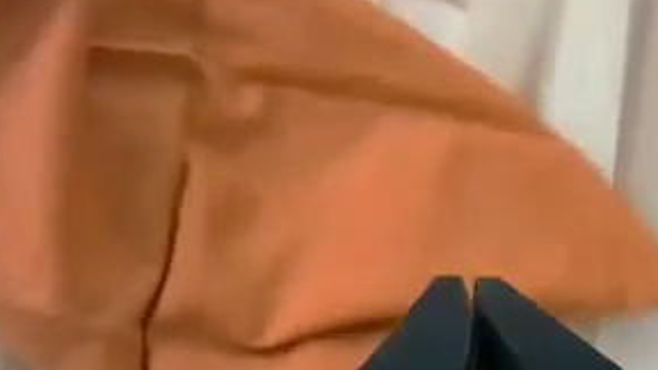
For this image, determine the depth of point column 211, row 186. 30 centimetres
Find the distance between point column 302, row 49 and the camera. 32 centimetres
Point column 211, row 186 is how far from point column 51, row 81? 7 centimetres
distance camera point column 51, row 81 27 centimetres
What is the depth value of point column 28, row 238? 26 centimetres
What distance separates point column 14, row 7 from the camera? 28 centimetres
